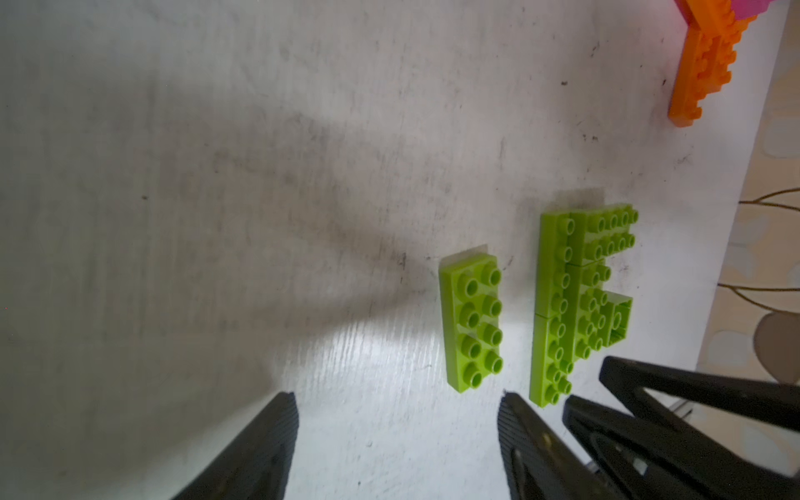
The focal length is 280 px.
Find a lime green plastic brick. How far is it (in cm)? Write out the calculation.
Location: (471, 278)
Edges: (469, 258), (479, 385)
Size in the image = √((479 − 469)² + (385 − 258)²) = 127 px
True size ≈ 6.3 cm
Depth = focal length × true size / size in the image = 280 × 6.3 / 127 = 13.9 cm
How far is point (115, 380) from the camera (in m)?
0.079
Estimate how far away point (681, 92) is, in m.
0.242
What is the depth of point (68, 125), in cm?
6.7
